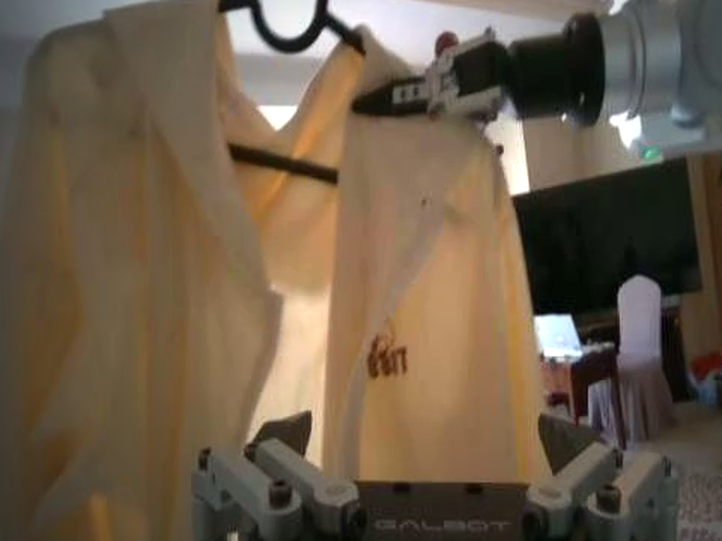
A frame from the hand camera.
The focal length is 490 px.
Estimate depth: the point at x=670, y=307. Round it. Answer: 14 feet.
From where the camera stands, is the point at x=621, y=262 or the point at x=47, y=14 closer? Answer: The point at x=47, y=14.
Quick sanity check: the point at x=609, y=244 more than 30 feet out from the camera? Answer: No.
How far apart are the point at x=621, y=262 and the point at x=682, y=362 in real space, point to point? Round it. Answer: 3 feet.
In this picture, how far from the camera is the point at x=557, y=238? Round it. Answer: 15 feet.
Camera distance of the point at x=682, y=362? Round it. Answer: 14 feet.
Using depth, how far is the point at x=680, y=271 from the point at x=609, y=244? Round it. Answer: 2 feet.
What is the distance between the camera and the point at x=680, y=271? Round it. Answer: 14 feet.
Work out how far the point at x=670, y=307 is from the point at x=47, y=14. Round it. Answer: 16 feet.
